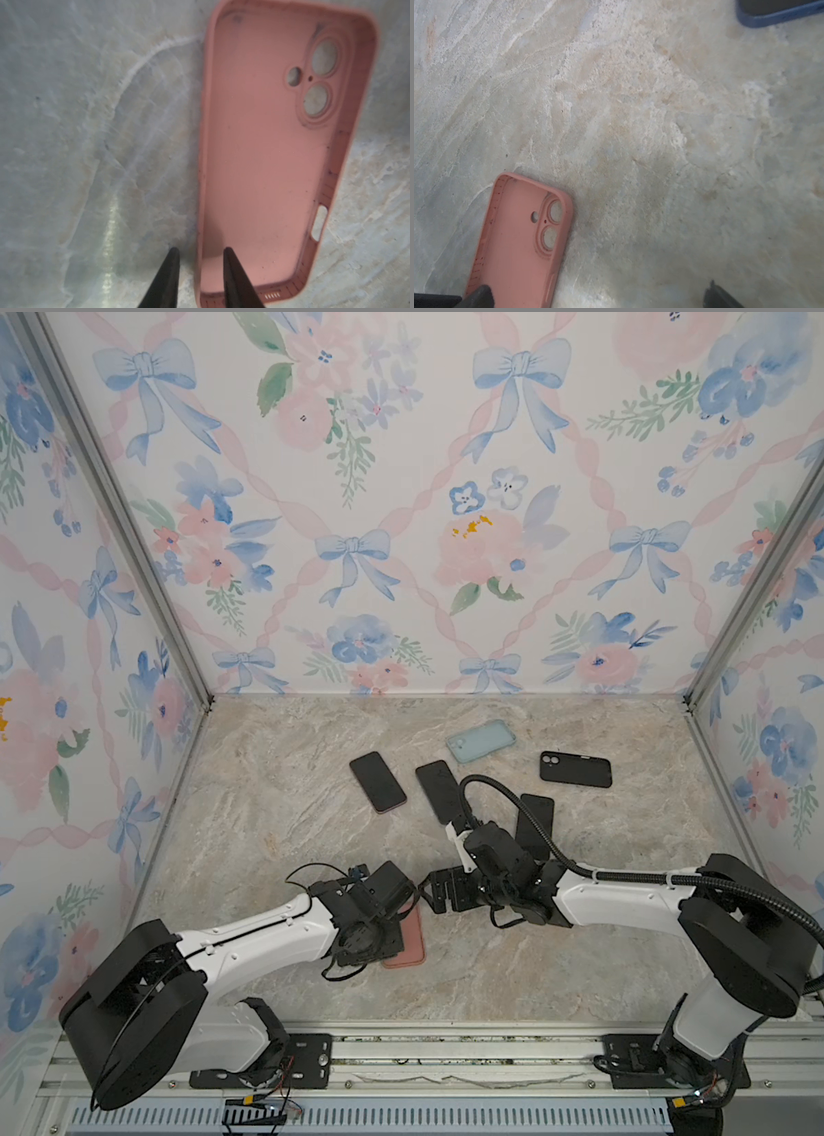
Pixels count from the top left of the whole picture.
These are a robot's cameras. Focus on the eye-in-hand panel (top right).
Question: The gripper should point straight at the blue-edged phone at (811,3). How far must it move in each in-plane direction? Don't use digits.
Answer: Right by ten centimetres; up by eleven centimetres

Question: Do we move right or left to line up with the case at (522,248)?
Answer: Left

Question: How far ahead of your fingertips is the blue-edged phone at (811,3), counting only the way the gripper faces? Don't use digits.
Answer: Six centimetres

